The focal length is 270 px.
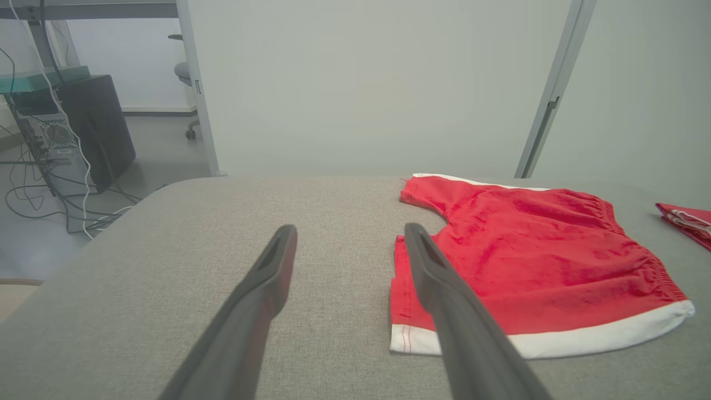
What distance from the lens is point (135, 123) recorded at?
2.52 meters

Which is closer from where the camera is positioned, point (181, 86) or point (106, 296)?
point (106, 296)

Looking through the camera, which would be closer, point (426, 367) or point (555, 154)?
point (426, 367)

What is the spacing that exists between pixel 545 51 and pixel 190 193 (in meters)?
0.96

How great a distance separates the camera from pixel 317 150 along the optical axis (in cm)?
84.8

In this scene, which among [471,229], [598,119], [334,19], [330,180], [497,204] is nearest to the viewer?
[471,229]

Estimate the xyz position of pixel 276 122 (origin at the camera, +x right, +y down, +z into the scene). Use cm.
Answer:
(-23.5, -26.9, 79.7)

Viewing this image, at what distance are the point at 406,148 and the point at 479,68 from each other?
0.30 metres

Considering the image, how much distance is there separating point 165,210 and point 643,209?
0.82 metres

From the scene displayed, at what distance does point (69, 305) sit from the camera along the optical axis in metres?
0.26

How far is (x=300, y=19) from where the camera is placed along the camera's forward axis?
26.43 inches

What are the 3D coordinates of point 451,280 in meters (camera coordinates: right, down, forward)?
(0.027, 0.019, 0.078)

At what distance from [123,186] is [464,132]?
1.77 m

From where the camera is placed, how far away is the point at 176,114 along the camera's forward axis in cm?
269.0

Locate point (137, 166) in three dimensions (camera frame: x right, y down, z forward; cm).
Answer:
(-142.3, -30.4, 171.8)

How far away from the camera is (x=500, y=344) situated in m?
0.06

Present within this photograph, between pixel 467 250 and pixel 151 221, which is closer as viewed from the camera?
pixel 467 250

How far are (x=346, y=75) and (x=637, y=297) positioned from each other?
74.2cm

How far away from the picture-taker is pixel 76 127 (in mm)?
988

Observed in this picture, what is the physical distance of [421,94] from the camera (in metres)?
0.78

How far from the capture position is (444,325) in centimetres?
7.3

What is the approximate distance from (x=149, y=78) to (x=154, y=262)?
10.243 ft

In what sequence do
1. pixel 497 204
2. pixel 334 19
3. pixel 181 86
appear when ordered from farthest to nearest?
1. pixel 181 86
2. pixel 334 19
3. pixel 497 204
